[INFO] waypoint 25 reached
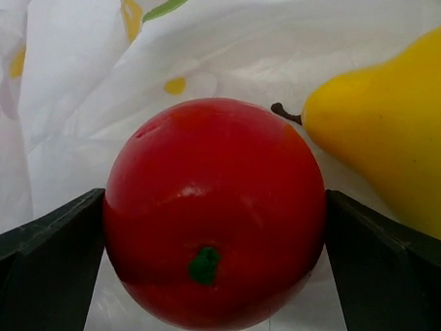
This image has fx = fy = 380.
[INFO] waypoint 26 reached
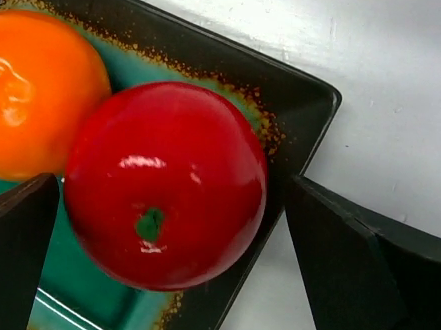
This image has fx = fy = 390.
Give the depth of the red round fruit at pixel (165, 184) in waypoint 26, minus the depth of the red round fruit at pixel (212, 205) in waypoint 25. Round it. 0.03 m.
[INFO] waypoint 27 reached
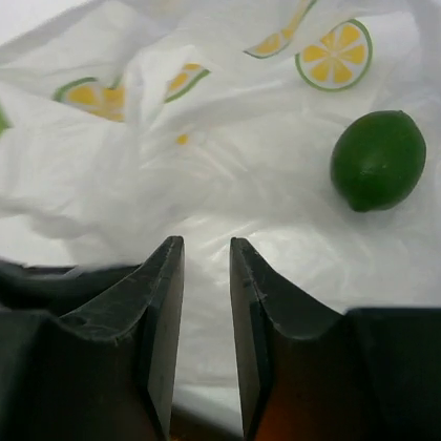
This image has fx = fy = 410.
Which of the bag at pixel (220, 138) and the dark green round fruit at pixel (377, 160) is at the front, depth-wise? The dark green round fruit.
